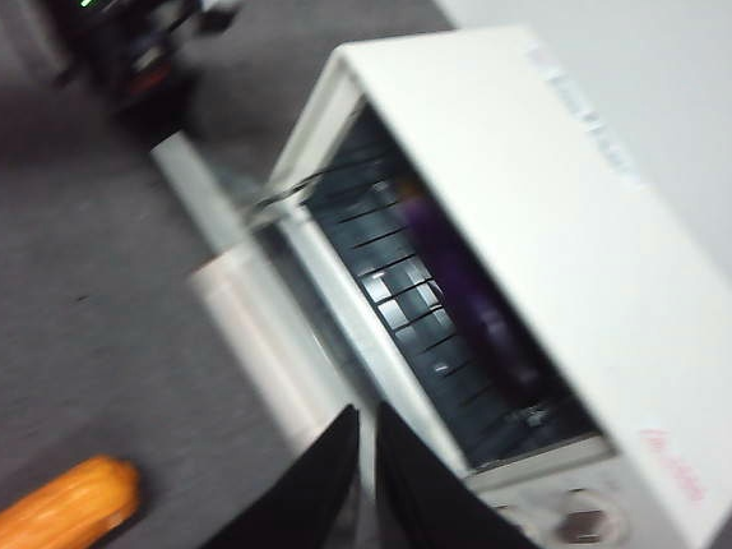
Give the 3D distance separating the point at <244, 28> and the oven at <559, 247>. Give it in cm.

43.7 centimeters

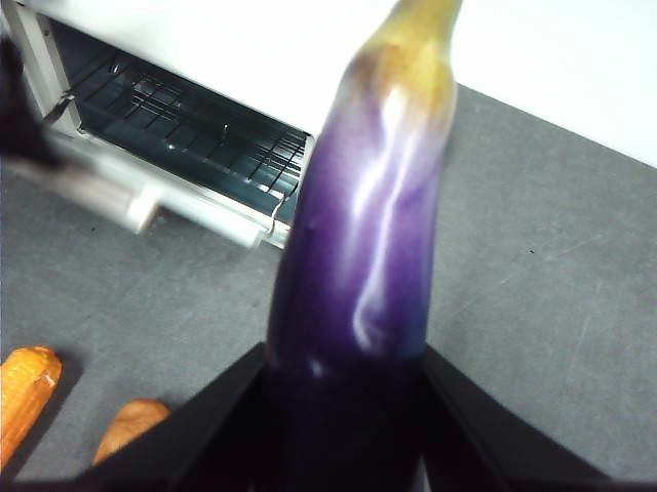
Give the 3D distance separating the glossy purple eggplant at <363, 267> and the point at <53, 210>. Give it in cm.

51.8 centimeters

